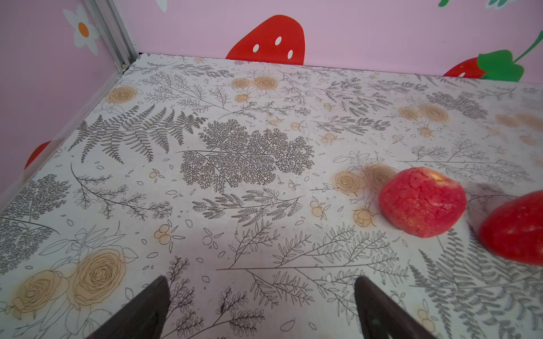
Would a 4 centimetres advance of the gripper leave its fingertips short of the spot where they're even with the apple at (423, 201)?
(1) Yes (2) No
(1)
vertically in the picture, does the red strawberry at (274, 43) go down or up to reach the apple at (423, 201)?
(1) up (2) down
(2)
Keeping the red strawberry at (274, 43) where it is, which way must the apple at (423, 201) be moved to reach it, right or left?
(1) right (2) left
(2)
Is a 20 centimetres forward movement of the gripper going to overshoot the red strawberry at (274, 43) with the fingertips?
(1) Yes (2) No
(2)
